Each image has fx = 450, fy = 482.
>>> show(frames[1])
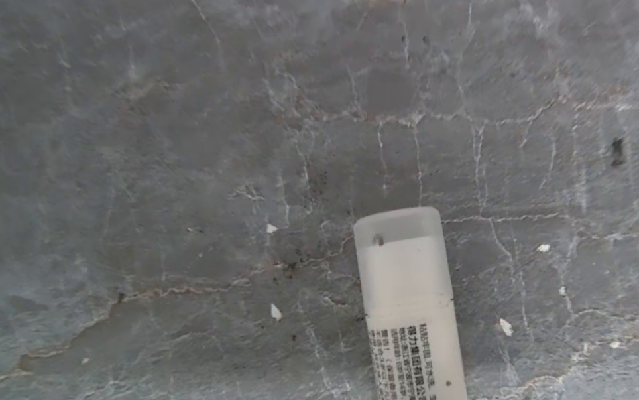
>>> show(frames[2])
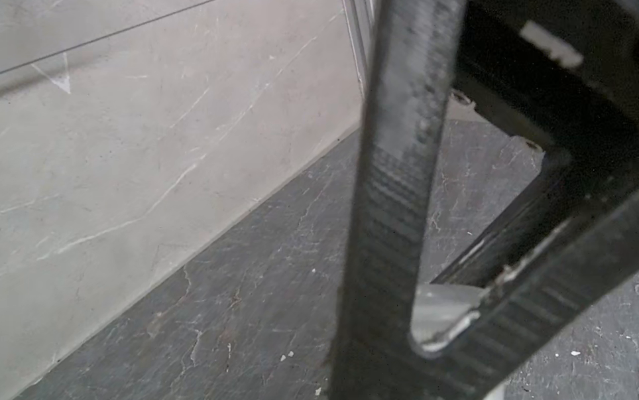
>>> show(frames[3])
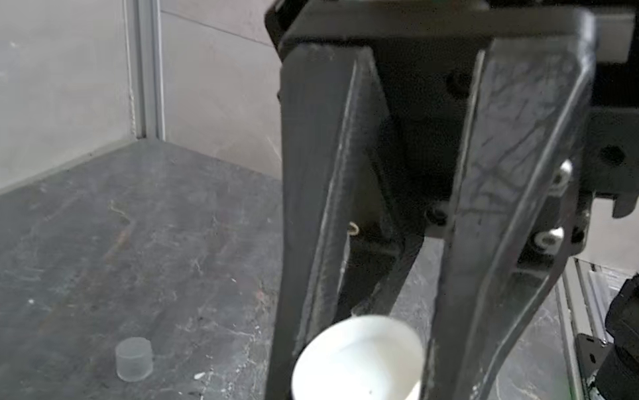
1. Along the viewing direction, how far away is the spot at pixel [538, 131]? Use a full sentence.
Along the camera's viewing axis, the spot at pixel [538, 131] is 7 cm out.
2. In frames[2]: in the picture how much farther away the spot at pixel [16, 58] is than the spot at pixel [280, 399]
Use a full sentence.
The difference in camera distance, the spot at pixel [16, 58] minus the spot at pixel [280, 399], is 11 cm.
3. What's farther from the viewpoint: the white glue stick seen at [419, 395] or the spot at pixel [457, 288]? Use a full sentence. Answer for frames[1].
When the white glue stick seen at [419, 395] and the spot at pixel [457, 288] are compared by camera distance, the farther is the spot at pixel [457, 288].
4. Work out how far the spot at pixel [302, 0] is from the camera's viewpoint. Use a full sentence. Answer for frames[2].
The spot at pixel [302, 0] sits 71 cm from the camera.
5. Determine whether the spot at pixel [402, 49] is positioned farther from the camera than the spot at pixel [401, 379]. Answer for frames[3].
Yes.
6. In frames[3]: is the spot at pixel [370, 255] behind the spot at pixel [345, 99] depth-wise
Yes.
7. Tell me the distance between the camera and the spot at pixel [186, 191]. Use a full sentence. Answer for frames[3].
The range from the camera to the spot at pixel [186, 191] is 70 cm.
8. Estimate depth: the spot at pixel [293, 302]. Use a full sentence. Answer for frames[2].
The range from the camera to the spot at pixel [293, 302] is 46 cm.
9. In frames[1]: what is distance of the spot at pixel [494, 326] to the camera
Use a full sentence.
The range from the camera to the spot at pixel [494, 326] is 13 cm.
